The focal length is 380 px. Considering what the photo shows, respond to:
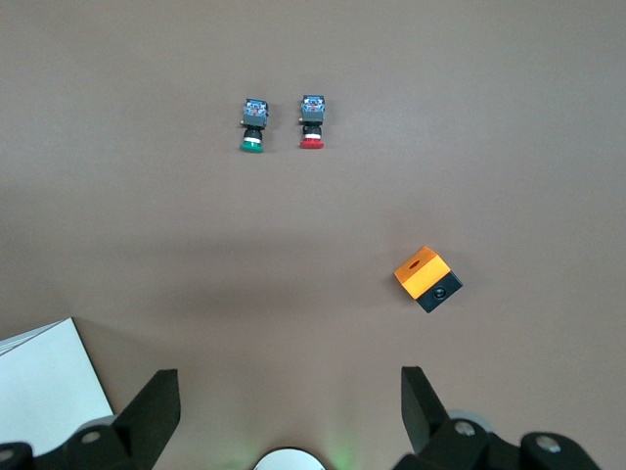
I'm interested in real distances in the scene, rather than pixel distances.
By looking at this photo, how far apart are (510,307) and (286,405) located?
17.47 inches

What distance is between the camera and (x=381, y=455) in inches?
28.26

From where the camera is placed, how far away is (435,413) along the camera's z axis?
115mm

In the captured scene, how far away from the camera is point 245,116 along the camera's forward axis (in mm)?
596

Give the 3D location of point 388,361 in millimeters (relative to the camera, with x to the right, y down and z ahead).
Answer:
(133, 227, 686)

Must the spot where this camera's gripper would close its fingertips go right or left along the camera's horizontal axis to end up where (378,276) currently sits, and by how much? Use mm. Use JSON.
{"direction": "right", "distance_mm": 120}

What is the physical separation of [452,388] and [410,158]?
1.391 ft

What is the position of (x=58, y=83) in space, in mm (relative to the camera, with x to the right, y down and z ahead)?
(-427, -253, 622)

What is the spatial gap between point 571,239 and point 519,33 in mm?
347

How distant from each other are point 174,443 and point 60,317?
320mm

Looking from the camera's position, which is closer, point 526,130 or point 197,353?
point 526,130

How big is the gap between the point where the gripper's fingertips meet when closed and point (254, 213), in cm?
50.4

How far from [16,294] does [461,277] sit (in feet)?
2.62

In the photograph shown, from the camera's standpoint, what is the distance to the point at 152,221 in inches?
25.81

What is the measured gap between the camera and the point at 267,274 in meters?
0.67

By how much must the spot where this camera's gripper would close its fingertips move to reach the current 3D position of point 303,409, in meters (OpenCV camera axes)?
(-0.011, 0.265, 0.543)

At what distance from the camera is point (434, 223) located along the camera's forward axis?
2.108ft

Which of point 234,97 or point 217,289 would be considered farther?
point 217,289

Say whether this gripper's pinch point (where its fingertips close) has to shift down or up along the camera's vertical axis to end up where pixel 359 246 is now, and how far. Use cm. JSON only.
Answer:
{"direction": "up", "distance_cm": 4.3}

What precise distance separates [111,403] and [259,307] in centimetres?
34.8

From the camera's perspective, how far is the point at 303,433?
715 millimetres

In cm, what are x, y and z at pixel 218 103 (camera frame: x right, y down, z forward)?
(-15.9, -21.9, 62.0)

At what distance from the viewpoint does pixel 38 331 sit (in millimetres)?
641

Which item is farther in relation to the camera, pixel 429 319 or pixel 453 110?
pixel 429 319

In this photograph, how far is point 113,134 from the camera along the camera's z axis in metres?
0.63
